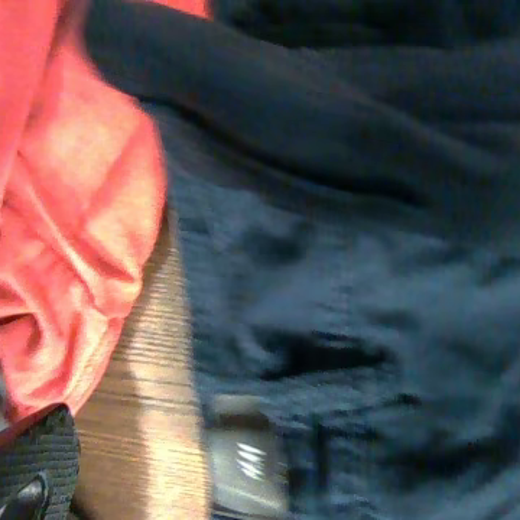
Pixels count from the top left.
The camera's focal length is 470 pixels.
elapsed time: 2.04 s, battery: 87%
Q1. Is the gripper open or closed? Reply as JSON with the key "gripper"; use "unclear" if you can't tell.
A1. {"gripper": "unclear"}

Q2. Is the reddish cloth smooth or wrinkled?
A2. The reddish cloth is wrinkled.

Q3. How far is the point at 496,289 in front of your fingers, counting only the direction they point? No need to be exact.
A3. 0.08 m

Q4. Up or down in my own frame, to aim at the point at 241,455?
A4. down

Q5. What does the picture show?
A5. A blurry close-up of a dark blue garment and a coral-red cloth on a wood-grain surface, with part of a black gripper at the lower left.

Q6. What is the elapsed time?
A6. 2.04 s

